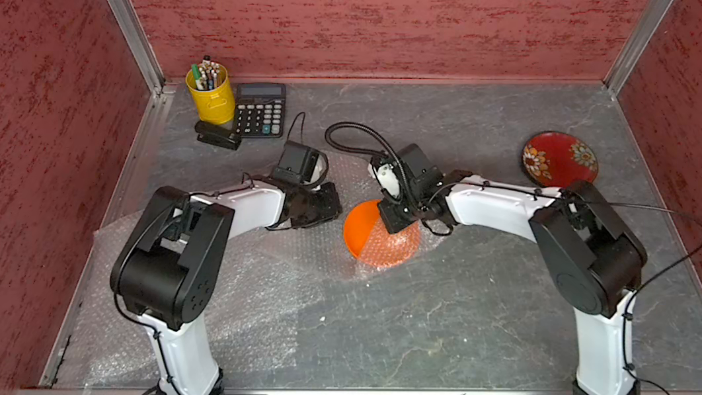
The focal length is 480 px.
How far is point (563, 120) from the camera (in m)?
1.162
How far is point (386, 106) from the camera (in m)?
1.195
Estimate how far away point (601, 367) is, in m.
0.614
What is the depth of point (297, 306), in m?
0.865
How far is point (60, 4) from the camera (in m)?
0.883
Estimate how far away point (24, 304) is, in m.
0.800
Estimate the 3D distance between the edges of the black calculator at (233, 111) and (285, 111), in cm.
12.6
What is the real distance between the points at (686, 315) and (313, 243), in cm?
70.0
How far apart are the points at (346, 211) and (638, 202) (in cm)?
62.3
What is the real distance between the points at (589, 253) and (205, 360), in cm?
50.1
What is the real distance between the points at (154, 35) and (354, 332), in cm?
83.1
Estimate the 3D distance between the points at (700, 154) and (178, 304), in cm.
98.8
